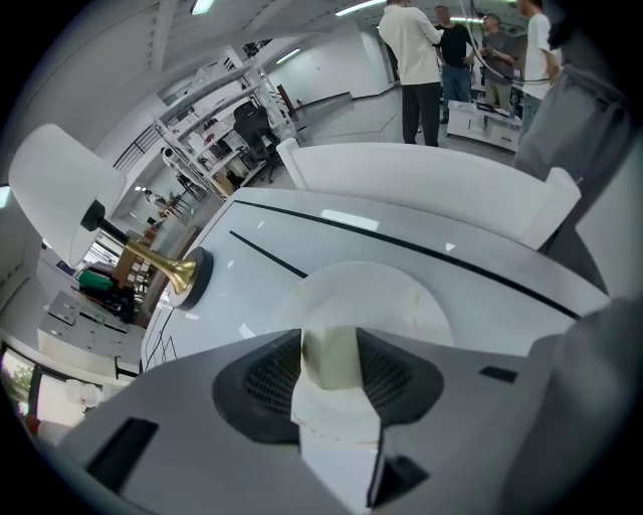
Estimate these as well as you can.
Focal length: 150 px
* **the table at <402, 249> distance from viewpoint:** 14.6 cm
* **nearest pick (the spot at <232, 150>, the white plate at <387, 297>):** The white plate at <387, 297>
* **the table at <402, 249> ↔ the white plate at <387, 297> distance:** 5.4 cm
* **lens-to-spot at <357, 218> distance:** 18.6 cm
